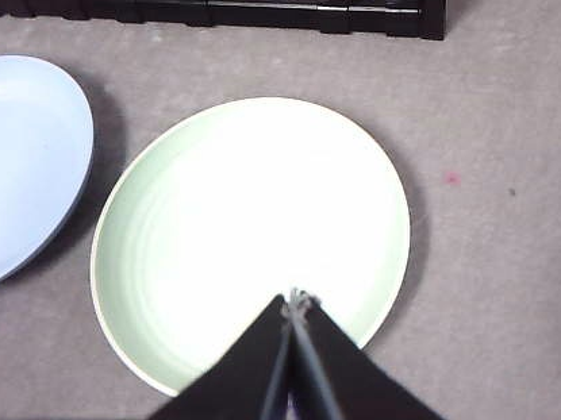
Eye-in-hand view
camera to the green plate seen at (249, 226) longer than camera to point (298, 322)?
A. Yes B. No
A.
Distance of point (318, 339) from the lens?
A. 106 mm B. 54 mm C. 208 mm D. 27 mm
A.
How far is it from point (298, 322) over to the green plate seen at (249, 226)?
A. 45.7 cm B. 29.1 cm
B.
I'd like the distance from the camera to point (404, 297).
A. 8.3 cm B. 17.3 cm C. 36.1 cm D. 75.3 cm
C.
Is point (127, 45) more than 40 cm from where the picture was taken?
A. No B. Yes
B.
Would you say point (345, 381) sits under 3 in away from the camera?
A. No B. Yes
A.
